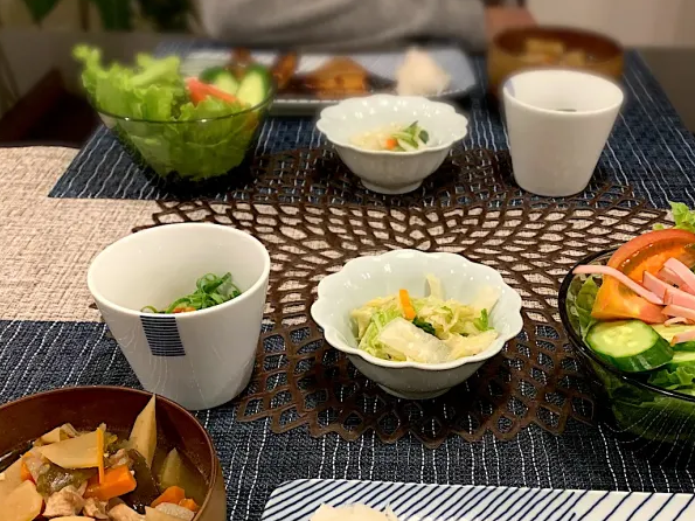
From where the picture was taken, the glass salad bowl at 671,403 is about 42.8 centimeters away.
Edge to edge, the white ceramic cup at 183,338 spans 8.7 centimeters.
The camera depth at the navy blue placemat at 624,155 is 72.8 centimeters.
When the small white bowl at 412,279 and the white ceramic cup at 183,338 are compared by distance to the camera, the closer is the white ceramic cup.
The z-distance from the camera to the plate with fried food at 342,74 is 78.8 centimeters.
